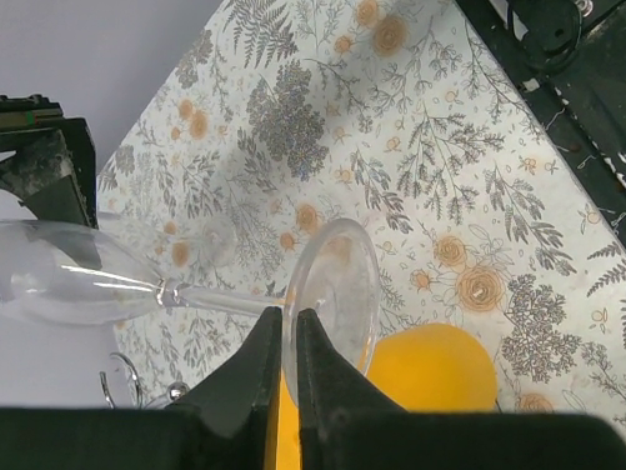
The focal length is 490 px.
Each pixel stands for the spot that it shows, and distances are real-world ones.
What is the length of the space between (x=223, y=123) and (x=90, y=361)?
0.45 meters

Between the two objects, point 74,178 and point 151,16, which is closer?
point 74,178

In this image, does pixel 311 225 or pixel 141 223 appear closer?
pixel 311 225

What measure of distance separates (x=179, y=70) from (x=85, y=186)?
490 millimetres

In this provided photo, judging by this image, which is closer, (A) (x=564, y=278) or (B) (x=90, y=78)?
(A) (x=564, y=278)

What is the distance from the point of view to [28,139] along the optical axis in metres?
0.26

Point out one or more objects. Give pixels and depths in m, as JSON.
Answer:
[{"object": "bowl", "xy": [66, 278], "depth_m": 0.207}]

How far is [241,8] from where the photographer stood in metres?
0.63

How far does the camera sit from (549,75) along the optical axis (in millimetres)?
392

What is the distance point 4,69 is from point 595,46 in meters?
0.72

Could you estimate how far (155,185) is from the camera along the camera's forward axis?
74.3 cm

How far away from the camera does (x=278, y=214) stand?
57.6cm

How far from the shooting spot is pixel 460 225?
43.3cm

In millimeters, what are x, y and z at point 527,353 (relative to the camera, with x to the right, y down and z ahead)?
(174, 96, 392)

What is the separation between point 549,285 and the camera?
1.263 ft

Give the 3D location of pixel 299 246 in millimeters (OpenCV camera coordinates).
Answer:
(-16, 14, 552)

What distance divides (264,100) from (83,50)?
308 mm

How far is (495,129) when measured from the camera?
0.42m
